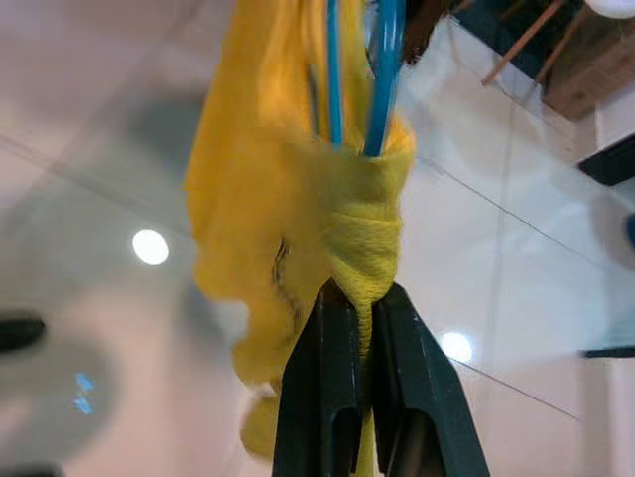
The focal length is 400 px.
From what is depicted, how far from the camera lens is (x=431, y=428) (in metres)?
0.064

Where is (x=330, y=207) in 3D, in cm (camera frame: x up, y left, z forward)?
(0.5, -0.2, 8.5)

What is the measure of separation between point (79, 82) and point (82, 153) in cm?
15.8

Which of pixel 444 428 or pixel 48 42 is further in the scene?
pixel 48 42

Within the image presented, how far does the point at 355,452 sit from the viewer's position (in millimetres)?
69

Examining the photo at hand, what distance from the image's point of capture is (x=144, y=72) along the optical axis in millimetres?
881

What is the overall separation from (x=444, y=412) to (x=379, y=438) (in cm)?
1.4

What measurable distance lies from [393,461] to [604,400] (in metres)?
1.156

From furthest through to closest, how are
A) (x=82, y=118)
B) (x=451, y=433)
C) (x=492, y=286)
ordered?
(x=492, y=286)
(x=82, y=118)
(x=451, y=433)

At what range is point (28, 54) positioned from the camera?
0.815m

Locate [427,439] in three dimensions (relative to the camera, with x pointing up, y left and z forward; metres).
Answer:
(-0.034, -0.017, 0.064)

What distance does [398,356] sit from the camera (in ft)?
0.236

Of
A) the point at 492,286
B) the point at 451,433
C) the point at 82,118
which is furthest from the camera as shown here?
the point at 492,286

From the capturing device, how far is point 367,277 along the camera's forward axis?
80mm

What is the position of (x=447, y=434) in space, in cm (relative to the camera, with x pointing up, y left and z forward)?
(-3.2, -2.0, 6.2)

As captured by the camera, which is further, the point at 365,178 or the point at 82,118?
the point at 82,118

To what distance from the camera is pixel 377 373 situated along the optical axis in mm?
76

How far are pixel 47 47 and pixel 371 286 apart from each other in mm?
1022

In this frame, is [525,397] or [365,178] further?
[525,397]

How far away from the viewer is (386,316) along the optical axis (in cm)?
7.8

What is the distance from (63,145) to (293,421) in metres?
0.906

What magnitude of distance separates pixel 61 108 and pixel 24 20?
204 millimetres

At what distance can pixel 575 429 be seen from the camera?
94.9 centimetres
